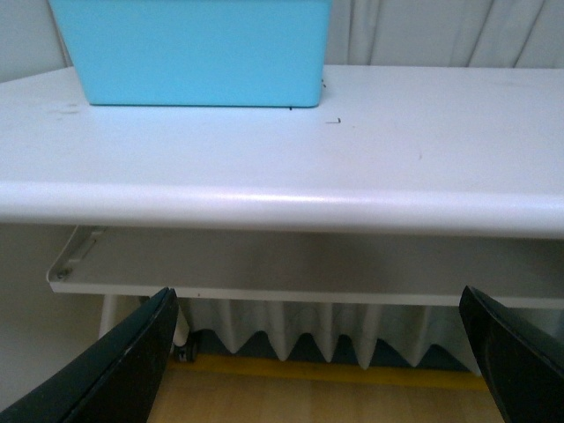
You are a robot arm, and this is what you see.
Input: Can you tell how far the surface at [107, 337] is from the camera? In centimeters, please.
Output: 7.7 cm.
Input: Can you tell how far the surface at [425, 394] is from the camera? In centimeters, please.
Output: 83.0 cm.
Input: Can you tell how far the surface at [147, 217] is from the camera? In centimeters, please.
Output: 22.1 cm.
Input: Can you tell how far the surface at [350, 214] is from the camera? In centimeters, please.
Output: 21.6 cm.
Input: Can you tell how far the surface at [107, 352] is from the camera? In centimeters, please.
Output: 7.2 cm.
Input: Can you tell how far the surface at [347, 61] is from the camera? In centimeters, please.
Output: 61.2 cm.
